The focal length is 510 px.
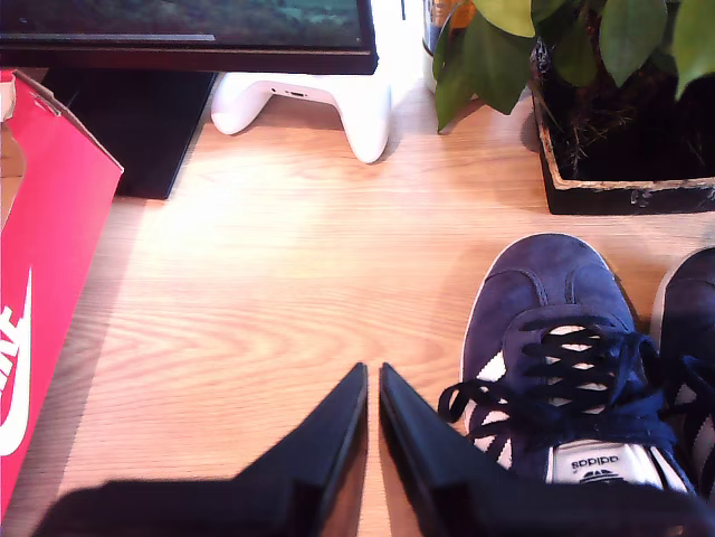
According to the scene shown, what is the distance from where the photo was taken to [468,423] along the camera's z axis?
28.1 centimetres

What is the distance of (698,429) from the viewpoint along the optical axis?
11.15 inches

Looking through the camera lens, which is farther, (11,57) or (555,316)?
(11,57)

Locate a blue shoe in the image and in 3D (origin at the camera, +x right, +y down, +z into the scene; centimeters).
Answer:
(553, 358), at (9.3, 4.4, 25.1)

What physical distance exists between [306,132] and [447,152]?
0.124m

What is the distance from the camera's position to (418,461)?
84 millimetres

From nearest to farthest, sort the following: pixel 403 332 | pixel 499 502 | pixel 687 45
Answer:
1. pixel 499 502
2. pixel 687 45
3. pixel 403 332

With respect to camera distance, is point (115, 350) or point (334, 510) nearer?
point (334, 510)

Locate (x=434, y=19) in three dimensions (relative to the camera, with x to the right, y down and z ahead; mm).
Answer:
(50, -177, 363)

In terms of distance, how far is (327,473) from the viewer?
8.0cm

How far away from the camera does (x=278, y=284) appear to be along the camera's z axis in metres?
0.377

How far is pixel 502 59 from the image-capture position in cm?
28.0

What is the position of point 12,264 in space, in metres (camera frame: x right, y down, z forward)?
(-0.206, -0.002, 0.300)

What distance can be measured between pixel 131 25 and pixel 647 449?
35.4cm

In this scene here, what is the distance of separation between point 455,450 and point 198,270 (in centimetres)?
33.9

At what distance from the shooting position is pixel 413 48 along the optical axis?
47.1 centimetres

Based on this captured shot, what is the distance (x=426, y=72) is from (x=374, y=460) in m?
0.319

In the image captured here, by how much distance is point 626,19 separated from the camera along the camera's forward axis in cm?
21.6
